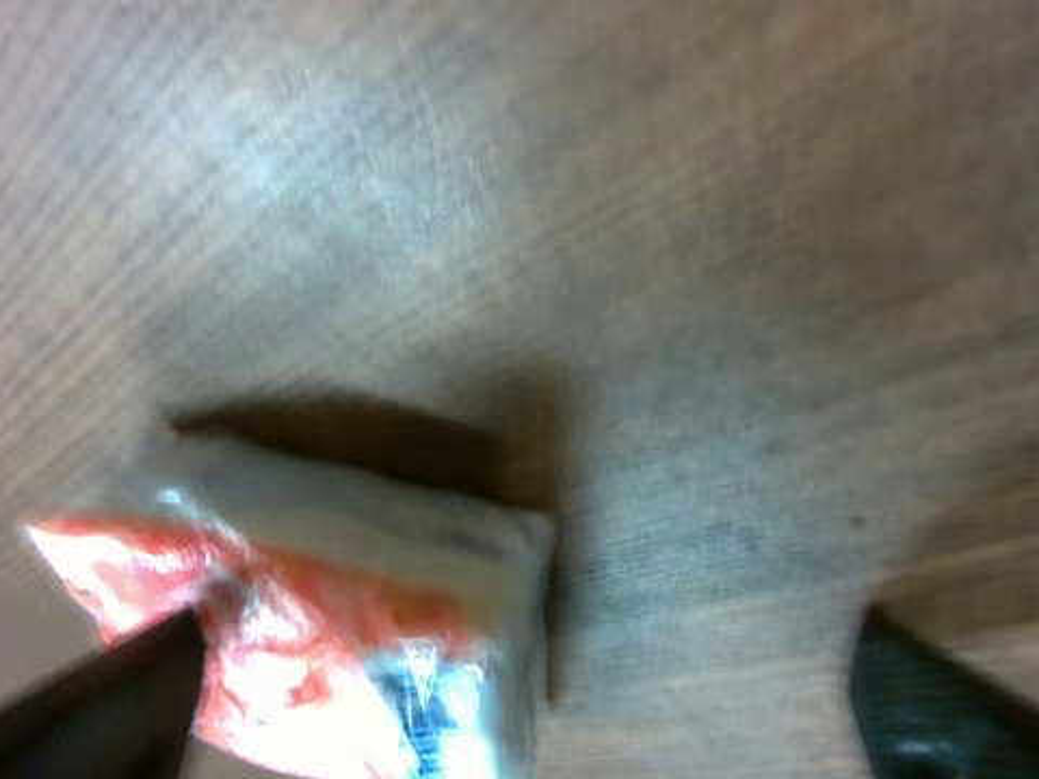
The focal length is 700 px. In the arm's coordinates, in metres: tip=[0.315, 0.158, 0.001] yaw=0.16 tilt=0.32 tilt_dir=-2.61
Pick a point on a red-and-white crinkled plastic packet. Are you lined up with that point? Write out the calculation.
Red-and-white crinkled plastic packet: at (356, 576)
Spot straight below the gripper: (528, 644)
Offset right in the image ≈ -0.023 m
Offset up in the image ≈ 0.011 m
Image right, in the arm's axes = (cos(yaw), sin(yaw)) = (cos(0.16), sin(0.16)) = (0.987, 0.159)
Image up, in the arm's axes = (-sin(yaw), cos(yaw)) = (-0.159, 0.987)
Move = offset right * image right + offset up * image up = -0.023 * (0.987, 0.159) + 0.011 * (-0.159, 0.987) = (-0.024, 0.007) m
Target = tip + move = (0.315, 0.158) + (-0.024, 0.007) = (0.291, 0.165) m
Distance to move = sqrt((-0.024)^2 + 0.007^2) = 0.025 m
Lined up (within 0.02 m)? 0.025 >= 0.02, so no
